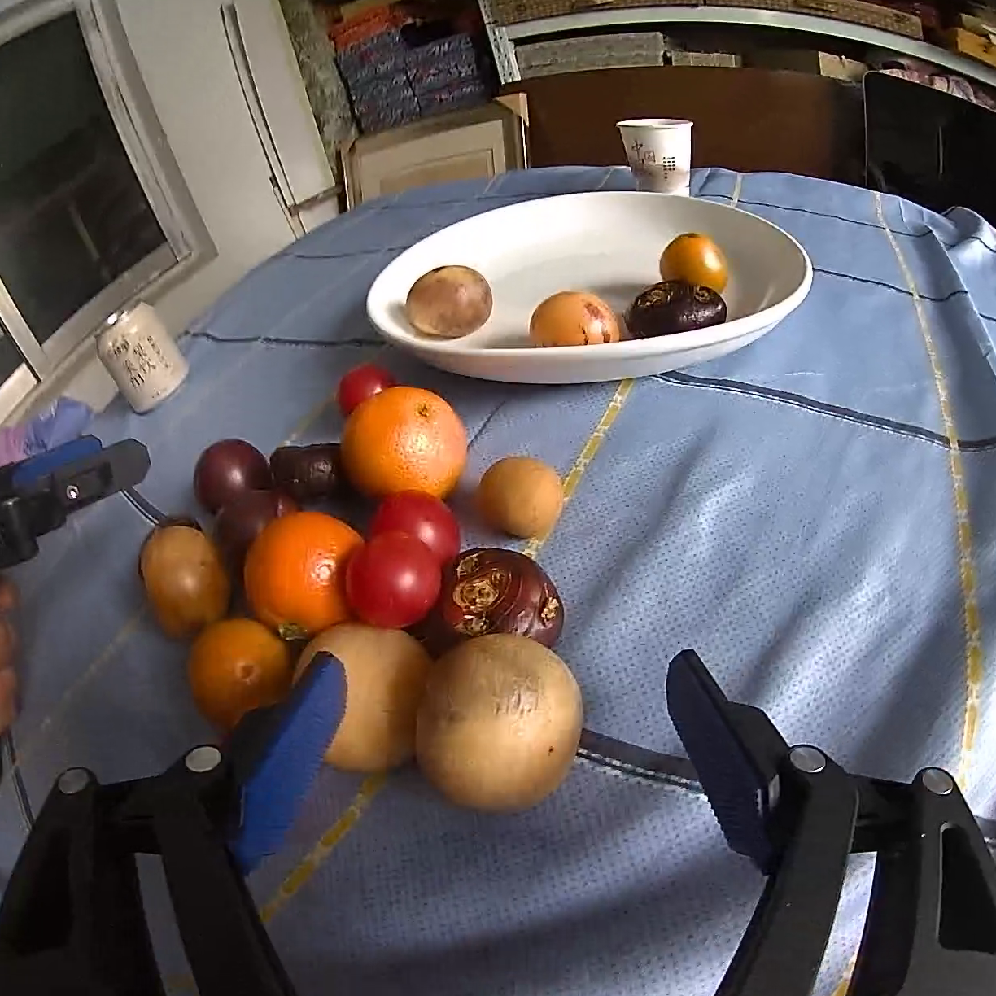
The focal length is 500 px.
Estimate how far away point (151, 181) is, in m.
0.89
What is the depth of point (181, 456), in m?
0.28
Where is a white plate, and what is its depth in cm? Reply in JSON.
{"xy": [588, 241], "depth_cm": 32.8}
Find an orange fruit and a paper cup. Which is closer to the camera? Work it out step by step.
Orange fruit: at (404, 439), depth ~ 17.0 cm
Paper cup: at (657, 146), depth ~ 34.8 cm
Comparison: 17.0 < 34.8
Answer: orange fruit
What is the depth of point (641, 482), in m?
0.18
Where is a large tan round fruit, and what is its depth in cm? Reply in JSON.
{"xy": [498, 730], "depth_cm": 10.5}
